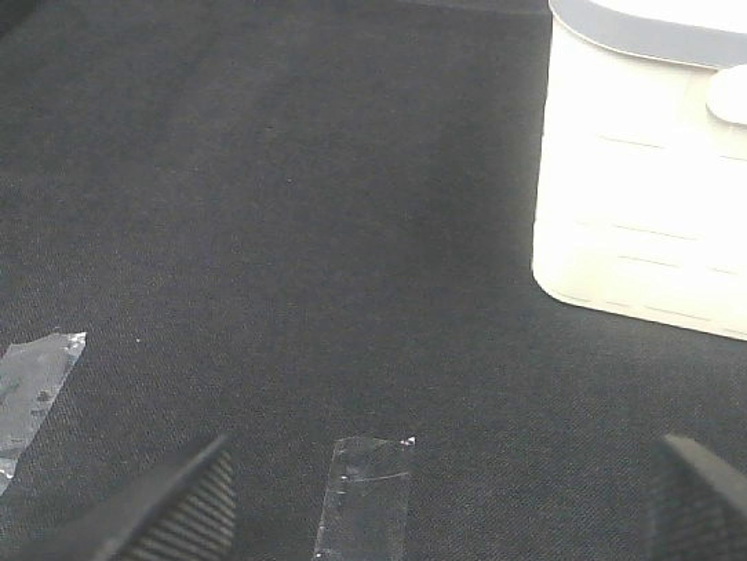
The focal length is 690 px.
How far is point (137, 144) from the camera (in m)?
0.538
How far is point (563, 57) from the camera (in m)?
0.328
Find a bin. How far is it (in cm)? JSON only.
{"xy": [703, 193], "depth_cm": 35.1}
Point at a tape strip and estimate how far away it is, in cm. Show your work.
Position in the image: (361, 539)
Opposite edges: (314, 544), (402, 555)
Size in the image = sqrt((402 - 314)**2 + (555 - 544)**2) = 89 px
Actual size ~ 4.4 cm
Distance from the camera = focal length * actual size / size in the image = 690 * 4.4 / 89 = 34.1 cm
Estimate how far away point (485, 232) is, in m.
0.492
